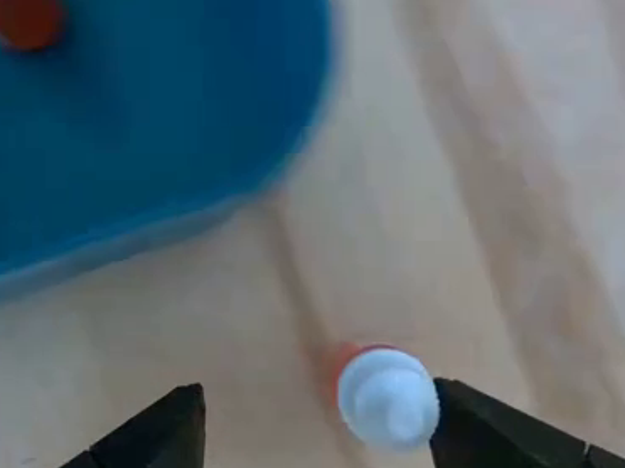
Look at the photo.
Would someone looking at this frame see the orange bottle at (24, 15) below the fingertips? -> No.
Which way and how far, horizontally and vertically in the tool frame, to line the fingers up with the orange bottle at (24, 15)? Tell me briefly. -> Go 63 millimeters left and 74 millimeters up.
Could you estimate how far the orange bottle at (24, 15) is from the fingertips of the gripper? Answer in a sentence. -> The orange bottle at (24, 15) lies roughly 105 millimeters from the fingertips.
